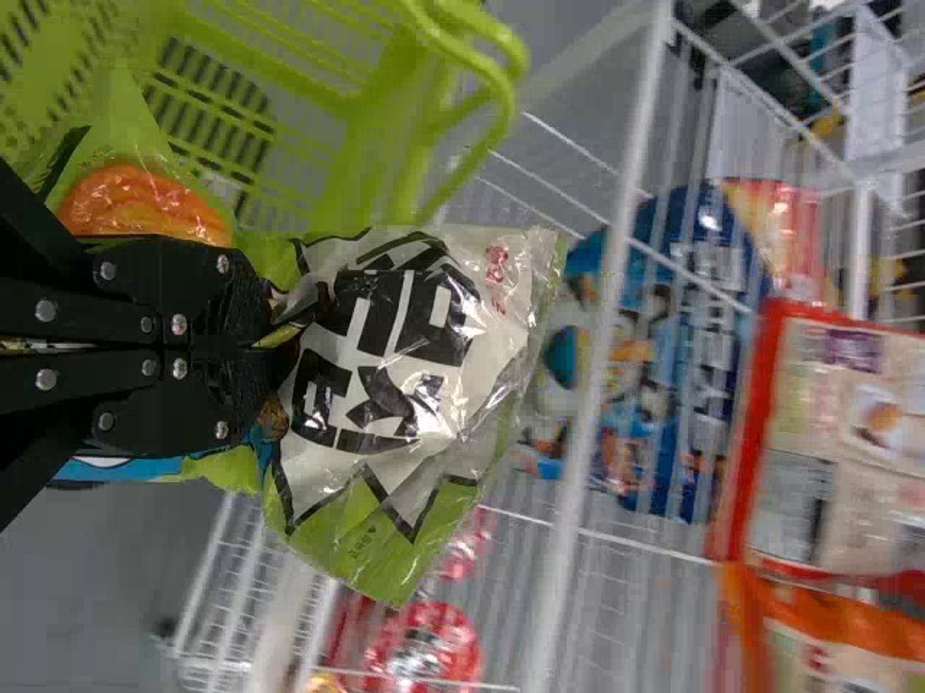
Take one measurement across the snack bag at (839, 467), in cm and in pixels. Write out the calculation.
Real size ≈ 15.2 cm
Edges: (814, 578), (872, 323)
Apparent size = √((872 − 814)² + (578 − 323)²) = 262 px
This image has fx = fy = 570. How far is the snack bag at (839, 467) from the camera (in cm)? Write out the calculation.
Distance = focal length × real size ÷ apparent size = 570 × 15.2 ÷ 262 = 33.1 cm
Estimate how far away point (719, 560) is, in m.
0.329
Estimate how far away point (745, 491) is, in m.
0.332
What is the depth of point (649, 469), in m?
0.424
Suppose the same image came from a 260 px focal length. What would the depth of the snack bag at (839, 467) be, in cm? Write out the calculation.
Distance = focal length × real size ÷ apparent size = 260 × 15.2 ÷ 262 = 15.1 cm
